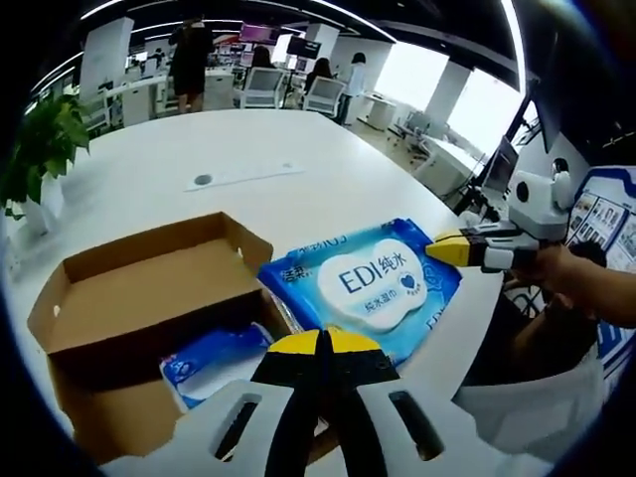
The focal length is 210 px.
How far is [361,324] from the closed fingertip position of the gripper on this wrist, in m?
0.03

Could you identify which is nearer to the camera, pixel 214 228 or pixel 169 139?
pixel 214 228

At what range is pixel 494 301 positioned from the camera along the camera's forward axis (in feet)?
1.28

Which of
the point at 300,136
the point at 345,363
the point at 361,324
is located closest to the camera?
the point at 345,363

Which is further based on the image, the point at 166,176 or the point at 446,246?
the point at 166,176

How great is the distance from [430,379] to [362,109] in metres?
5.01

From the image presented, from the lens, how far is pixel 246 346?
0.550 ft

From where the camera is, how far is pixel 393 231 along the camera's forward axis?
0.700 ft

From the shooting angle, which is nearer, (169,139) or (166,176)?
(166,176)

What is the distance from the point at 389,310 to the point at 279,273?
0.09 m

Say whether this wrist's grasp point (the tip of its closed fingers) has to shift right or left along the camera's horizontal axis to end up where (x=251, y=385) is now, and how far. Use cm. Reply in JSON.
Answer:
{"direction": "left", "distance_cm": 2.2}

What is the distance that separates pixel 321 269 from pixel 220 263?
0.13 meters

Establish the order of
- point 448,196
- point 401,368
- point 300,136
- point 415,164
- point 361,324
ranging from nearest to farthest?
point 361,324 < point 401,368 < point 300,136 < point 448,196 < point 415,164

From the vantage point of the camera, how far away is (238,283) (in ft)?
0.60

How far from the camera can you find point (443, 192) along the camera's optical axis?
2.60m

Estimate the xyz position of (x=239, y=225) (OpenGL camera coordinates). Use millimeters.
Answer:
(-98, 14, -228)

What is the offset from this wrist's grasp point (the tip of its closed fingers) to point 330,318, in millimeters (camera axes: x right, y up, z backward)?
(6, -4, -10)

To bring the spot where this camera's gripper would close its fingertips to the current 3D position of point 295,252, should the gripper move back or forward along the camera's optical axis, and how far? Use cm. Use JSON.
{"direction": "forward", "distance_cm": 3.0}

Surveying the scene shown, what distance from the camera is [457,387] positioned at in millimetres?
226

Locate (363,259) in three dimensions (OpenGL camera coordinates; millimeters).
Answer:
(32, -19, -173)

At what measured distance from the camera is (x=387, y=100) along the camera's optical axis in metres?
4.36

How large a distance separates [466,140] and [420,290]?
4.87 metres

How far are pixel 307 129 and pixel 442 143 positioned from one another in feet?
6.76

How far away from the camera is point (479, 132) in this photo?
3150 millimetres

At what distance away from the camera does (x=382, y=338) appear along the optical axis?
5.34 inches

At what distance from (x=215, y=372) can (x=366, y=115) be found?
535.5cm

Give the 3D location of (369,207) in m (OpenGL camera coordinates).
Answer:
(0.103, 0.071, -0.487)
